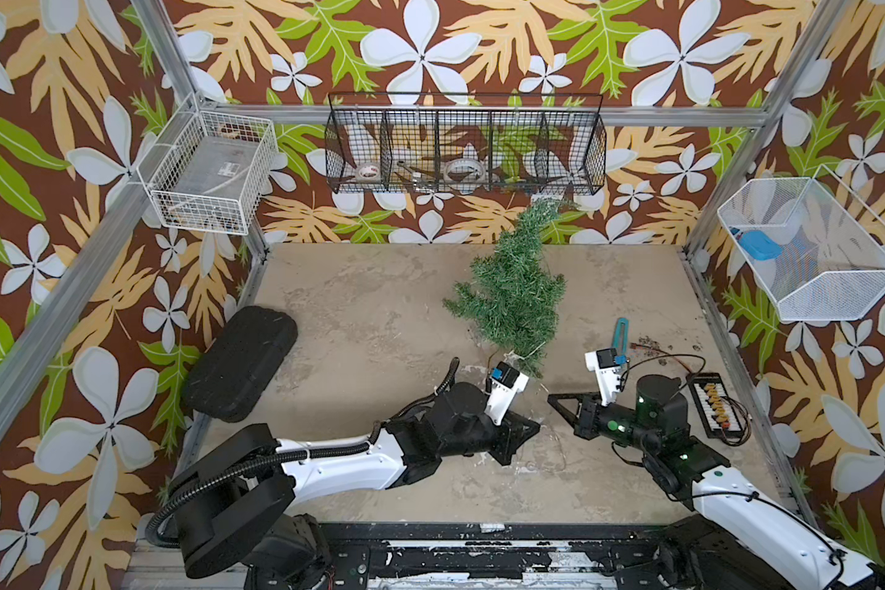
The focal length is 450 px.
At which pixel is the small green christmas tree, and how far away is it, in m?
(512, 296), 0.790 m
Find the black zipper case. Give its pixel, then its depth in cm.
(245, 351), 95.6 cm
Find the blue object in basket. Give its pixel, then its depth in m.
(761, 246), 0.874 m
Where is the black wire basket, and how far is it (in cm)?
(452, 142), 98.7 cm
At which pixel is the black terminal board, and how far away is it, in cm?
(715, 405), 92.8 cm
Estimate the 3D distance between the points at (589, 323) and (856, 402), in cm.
48.8
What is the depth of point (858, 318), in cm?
74.3
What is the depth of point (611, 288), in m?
1.150
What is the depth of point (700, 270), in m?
1.255
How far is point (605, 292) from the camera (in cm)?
114.5
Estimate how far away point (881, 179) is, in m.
0.718
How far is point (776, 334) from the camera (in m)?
0.951
